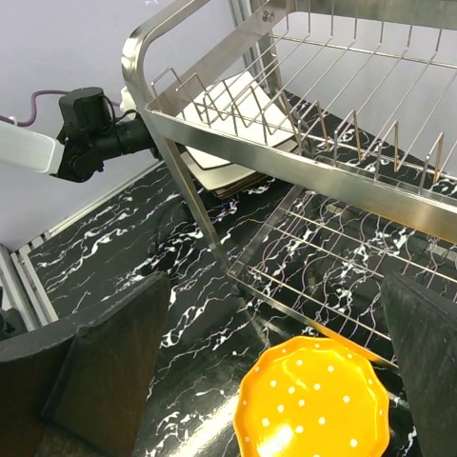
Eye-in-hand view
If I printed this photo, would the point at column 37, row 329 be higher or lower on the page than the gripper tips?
lower
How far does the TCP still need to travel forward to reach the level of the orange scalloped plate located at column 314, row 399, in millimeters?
65 mm
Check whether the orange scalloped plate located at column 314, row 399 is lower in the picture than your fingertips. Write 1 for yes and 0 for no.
1
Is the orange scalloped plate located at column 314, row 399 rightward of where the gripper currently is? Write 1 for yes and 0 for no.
1
